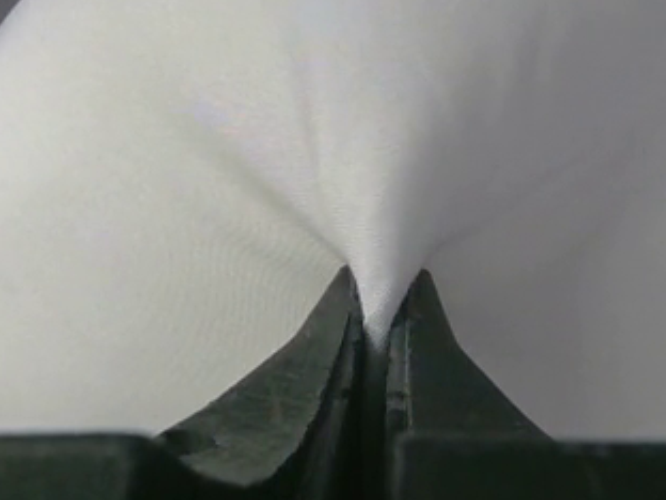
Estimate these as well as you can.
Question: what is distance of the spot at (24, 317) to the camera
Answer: The spot at (24, 317) sits about 7.8 in away.

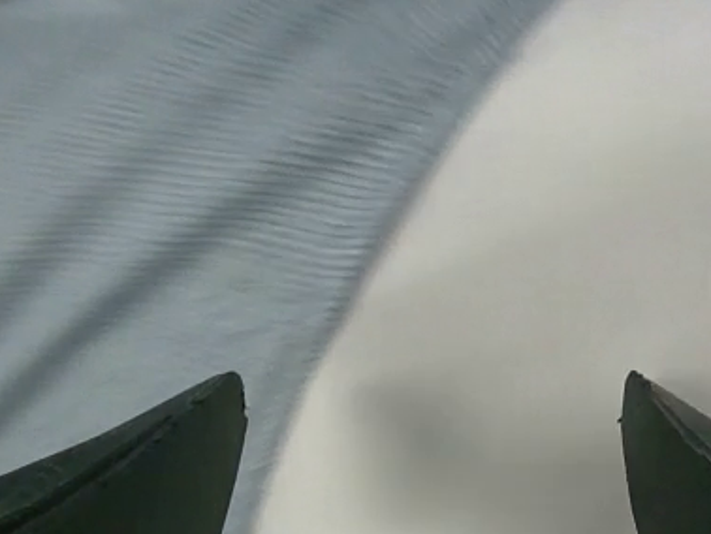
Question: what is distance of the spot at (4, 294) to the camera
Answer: The spot at (4, 294) sits about 12.4 in away.

